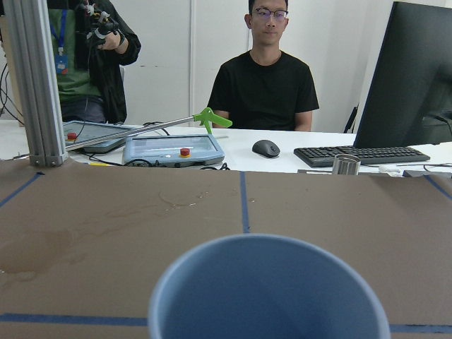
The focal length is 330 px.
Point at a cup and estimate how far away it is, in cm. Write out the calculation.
Location: (346, 165)
Endpoints: (333, 163), (358, 165)
Apparent span = √((358 - 333)² + (165 - 163)²) = 25 px
Actual span ≈ 5.4 cm
Depth = focal length · actual span / apparent span = 330 · 5.4 / 25 = 71.3 cm
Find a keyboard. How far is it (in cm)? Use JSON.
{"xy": [318, 157], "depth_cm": 104.6}
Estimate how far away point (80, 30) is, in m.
1.502
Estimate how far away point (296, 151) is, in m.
1.110
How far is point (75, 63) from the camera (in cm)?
151.7
